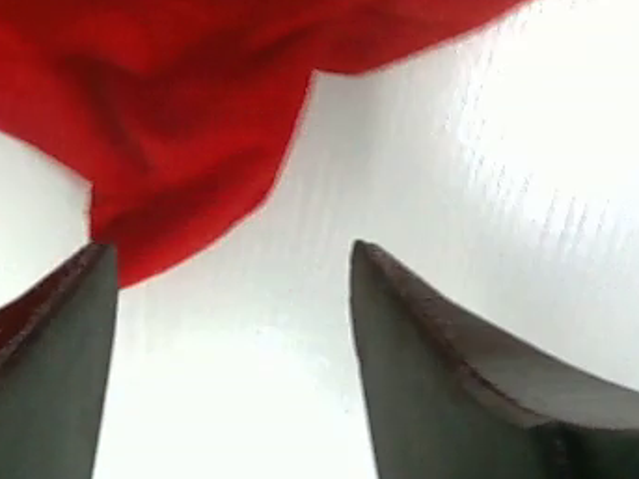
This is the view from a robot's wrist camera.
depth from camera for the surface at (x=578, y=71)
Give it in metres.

Looks like 0.220 metres.

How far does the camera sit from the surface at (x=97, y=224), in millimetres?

244 millimetres.

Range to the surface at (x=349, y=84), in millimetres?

About 227 millimetres from the camera.

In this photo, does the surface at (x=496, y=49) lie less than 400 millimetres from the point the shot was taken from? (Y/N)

Y.

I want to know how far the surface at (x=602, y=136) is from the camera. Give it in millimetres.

It's about 230 millimetres away.

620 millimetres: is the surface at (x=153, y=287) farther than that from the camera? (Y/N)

N.

